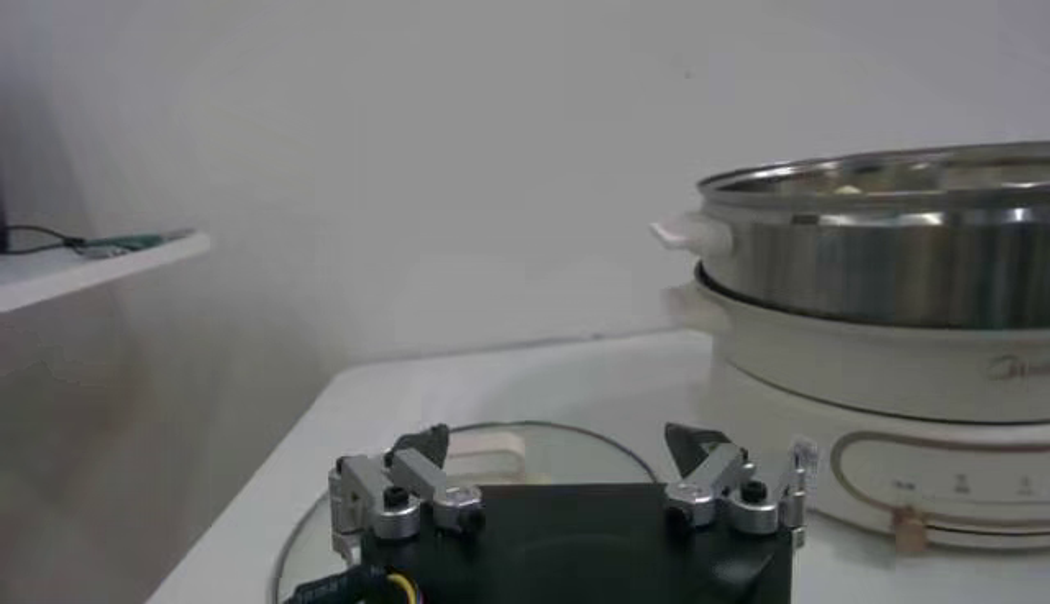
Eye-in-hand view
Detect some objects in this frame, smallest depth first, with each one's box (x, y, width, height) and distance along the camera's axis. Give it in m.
1. stainless steel steamer pot: [653, 143, 397, 187]; 0.263 m
2. white electric cooker: [653, 143, 397, 408]; 0.288 m
3. white shelf: [0, 233, 210, 80]; 0.393 m

